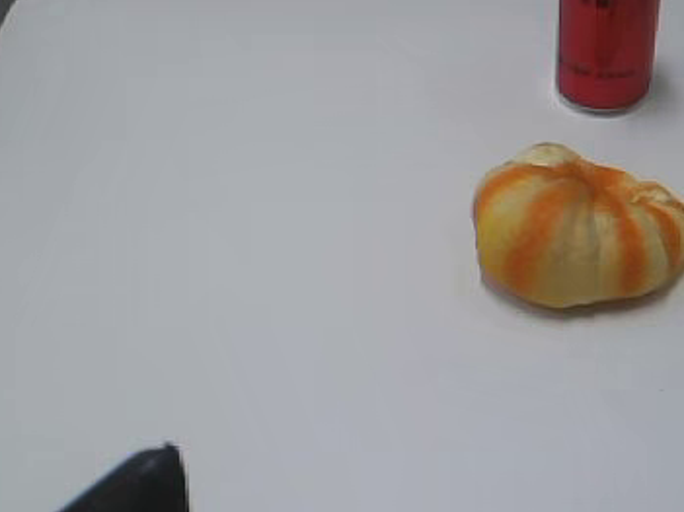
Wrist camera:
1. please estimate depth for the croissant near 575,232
40.6 centimeters
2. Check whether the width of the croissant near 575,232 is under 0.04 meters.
Nope
